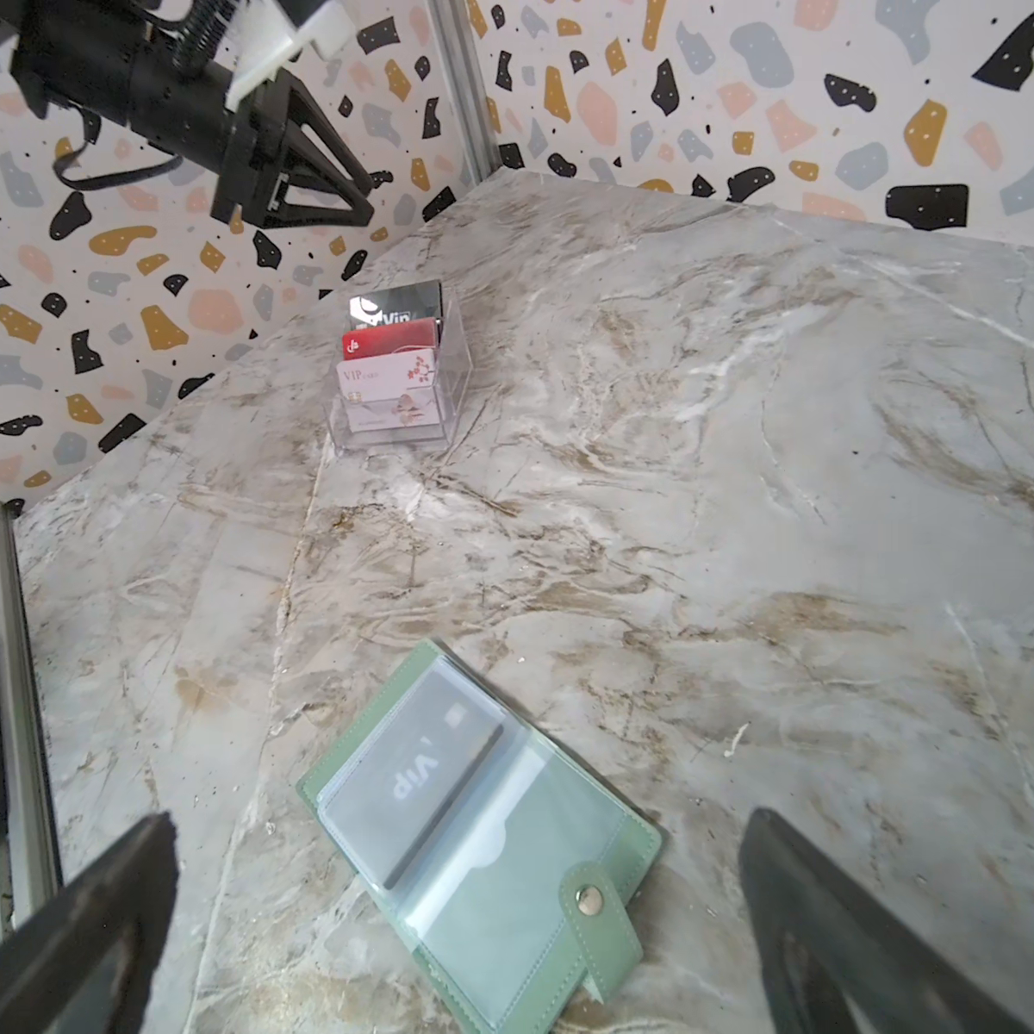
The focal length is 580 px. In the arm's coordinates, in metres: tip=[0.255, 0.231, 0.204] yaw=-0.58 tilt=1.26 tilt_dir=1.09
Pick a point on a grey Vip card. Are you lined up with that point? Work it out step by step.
Grey Vip card: pixel (411, 773)
Going straight down, the gripper lands at: (594, 999)
Error right in the image ≈ -0.075 m
Error up in the image ≈ 0.086 m
Image right, in the arm's axes = (cos(yaw), sin(yaw)) = (cos(-0.58), sin(-0.58)) = (0.836, -0.548)
Image up, in the arm's axes = (-sin(yaw), cos(yaw)) = (0.548, 0.836)
Move = error right × image right + error up × image up = -0.075 × (0.836, -0.548) + 0.086 × (0.548, 0.836) = (-0.016, 0.113) m
Target = tip + move = (0.255, 0.231) + (-0.016, 0.113) = (0.239, 0.344) m
Distance to move = √((-0.016)² + 0.113²) = 0.114 m
Lined up (within 0.02 m)? 0.114 ≥ 0.02, so no
